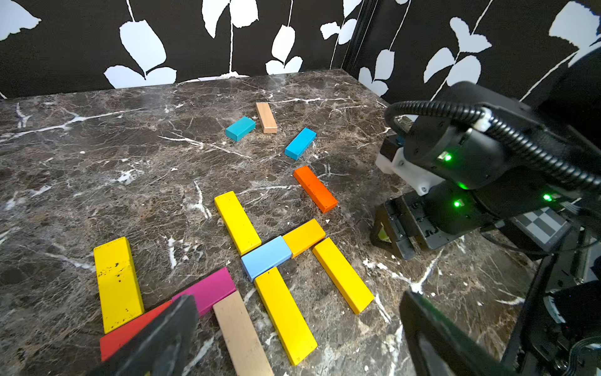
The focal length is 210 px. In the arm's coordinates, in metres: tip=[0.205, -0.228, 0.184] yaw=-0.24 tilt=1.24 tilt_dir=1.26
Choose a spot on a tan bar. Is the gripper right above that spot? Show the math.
Tan bar: pixel (242, 335)
Spot straight below the gripper: (261, 354)
Gap right in the image ≈ -0.021 m
Gap up in the image ≈ 0.014 m
Image right, in the arm's axes = (cos(yaw), sin(yaw)) = (cos(-0.24), sin(-0.24)) = (0.971, -0.238)
Image up, in the arm's axes = (-sin(yaw), cos(yaw)) = (0.238, 0.971)
Move = gap right × image right + gap up × image up = -0.021 × (0.971, -0.238) + 0.014 × (0.238, 0.971) = (-0.017, 0.019) m
New position = tip + move = (0.205, -0.228) + (-0.017, 0.019) = (0.188, -0.209) m
Length of the move = √((-0.017)² + 0.019²) = 0.025 m
Lined up (within 0.02 m)? 0.025 ≥ 0.02, so no
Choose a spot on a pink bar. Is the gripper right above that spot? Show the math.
Pink bar: pixel (208, 290)
Spot straight below the gripper: (261, 354)
Gap right in the image ≈ -0.064 m
Gap up in the image ≈ 0.051 m
Image right, in the arm's axes = (cos(yaw), sin(yaw)) = (cos(-0.24), sin(-0.24)) = (0.971, -0.238)
Image up, in the arm's axes = (-sin(yaw), cos(yaw)) = (0.238, 0.971)
Move = gap right × image right + gap up × image up = -0.064 × (0.971, -0.238) + 0.051 × (0.238, 0.971) = (-0.050, 0.065) m
New position = tip + move = (0.205, -0.228) + (-0.050, 0.065) = (0.155, -0.163) m
Length of the move = √((-0.050)² + 0.065²) = 0.082 m
Lined up (within 0.02 m)? 0.082 ≥ 0.02, so no
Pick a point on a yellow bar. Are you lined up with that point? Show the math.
Yellow bar: pixel (117, 283)
Spot straight below the gripper: (261, 354)
Gap right in the image ≈ -0.155 m
Gap up in the image ≈ 0.052 m
Image right, in the arm's axes = (cos(yaw), sin(yaw)) = (cos(-0.24), sin(-0.24)) = (0.971, -0.238)
Image up, in the arm's axes = (-sin(yaw), cos(yaw)) = (0.238, 0.971)
Move = gap right × image right + gap up × image up = -0.155 × (0.971, -0.238) + 0.052 × (0.238, 0.971) = (-0.138, 0.087) m
New position = tip + move = (0.205, -0.228) + (-0.138, 0.087) = (0.067, -0.141) m
Length of the move = √((-0.138)² + 0.087²) = 0.163 m
Lined up (within 0.02 m)? 0.163 ≥ 0.02, so no
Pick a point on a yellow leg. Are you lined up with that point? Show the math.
Yellow leg: pixel (343, 274)
Spot straight below the gripper: (261, 354)
Gap right in the image ≈ 0.099 m
Gap up in the image ≈ 0.080 m
Image right, in the arm's axes = (cos(yaw), sin(yaw)) = (cos(-0.24), sin(-0.24)) = (0.971, -0.238)
Image up, in the arm's axes = (-sin(yaw), cos(yaw)) = (0.238, 0.971)
Move = gap right × image right + gap up × image up = 0.099 × (0.971, -0.238) + 0.080 × (0.238, 0.971) = (0.115, 0.054) m
New position = tip + move = (0.205, -0.228) + (0.115, 0.054) = (0.320, -0.174) m
Length of the move = √(0.115² + 0.054²) = 0.127 m
Lined up (within 0.02 m)? 0.127 ≥ 0.02, so no
